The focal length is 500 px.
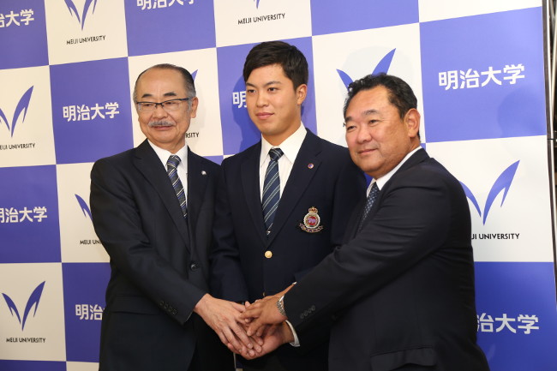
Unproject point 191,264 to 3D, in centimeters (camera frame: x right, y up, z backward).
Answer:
(-39, -35, -224)

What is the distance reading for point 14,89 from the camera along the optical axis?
10.4ft

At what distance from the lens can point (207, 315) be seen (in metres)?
2.08

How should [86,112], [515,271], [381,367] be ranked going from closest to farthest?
[381,367] → [515,271] → [86,112]

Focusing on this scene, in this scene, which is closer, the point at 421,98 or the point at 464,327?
the point at 464,327

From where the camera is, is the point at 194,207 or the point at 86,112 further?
the point at 86,112

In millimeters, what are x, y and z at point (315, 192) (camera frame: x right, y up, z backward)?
(158, -29, -2141)

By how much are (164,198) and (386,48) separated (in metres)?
1.36

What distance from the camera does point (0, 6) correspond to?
320cm

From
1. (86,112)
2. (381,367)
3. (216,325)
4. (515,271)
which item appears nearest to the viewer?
(381,367)

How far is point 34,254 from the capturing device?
3156 mm

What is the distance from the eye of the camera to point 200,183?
2.39m

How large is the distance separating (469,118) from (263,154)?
1045mm

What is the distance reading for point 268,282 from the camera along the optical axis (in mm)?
2123

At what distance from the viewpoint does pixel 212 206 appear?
7.74 ft

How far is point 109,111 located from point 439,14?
6.31ft

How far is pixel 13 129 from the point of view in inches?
125

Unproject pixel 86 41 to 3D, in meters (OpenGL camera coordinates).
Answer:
(-1.15, 0.87, -3.04)

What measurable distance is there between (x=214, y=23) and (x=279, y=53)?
2.50 ft

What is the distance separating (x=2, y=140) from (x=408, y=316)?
9.05ft

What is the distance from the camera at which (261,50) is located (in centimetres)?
227

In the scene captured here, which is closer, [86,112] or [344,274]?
[344,274]

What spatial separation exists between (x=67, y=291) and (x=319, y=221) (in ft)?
6.03
